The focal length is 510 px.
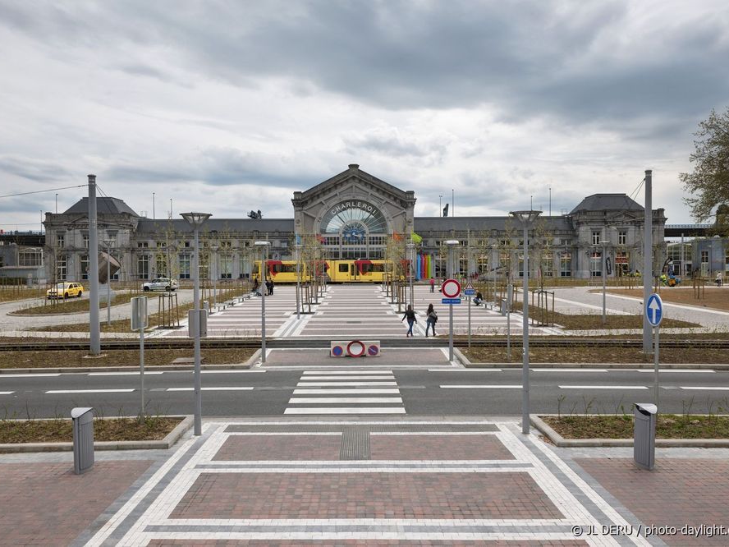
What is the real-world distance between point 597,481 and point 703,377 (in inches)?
444

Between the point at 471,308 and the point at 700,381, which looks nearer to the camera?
the point at 700,381

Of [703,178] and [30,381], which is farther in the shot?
[703,178]

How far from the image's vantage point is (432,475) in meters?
9.25

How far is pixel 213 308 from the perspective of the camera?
1637 inches

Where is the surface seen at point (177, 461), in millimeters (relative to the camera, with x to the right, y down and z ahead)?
(-3652, 3684, 9830)

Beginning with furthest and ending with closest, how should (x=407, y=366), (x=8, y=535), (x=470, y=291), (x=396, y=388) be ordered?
(x=470, y=291)
(x=407, y=366)
(x=396, y=388)
(x=8, y=535)

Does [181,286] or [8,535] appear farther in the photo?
[181,286]

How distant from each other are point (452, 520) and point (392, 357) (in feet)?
42.7

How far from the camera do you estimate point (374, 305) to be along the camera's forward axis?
143 ft

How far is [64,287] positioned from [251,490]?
5070cm

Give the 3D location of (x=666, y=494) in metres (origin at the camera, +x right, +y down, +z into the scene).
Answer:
(4.98, 3.65, 8.55)

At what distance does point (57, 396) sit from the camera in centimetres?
1484

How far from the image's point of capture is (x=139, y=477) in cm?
909

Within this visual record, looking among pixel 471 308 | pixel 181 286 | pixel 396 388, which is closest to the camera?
pixel 396 388

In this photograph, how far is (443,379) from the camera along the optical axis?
666 inches

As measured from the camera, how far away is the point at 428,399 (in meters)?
14.5

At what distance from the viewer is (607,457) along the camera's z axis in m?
10.2

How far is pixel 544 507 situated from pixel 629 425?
4.83 m

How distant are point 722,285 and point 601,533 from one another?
238ft

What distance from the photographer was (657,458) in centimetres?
1009

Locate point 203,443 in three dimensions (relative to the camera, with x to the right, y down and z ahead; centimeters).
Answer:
(-349, 366, 1087)

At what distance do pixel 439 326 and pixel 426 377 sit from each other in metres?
13.2
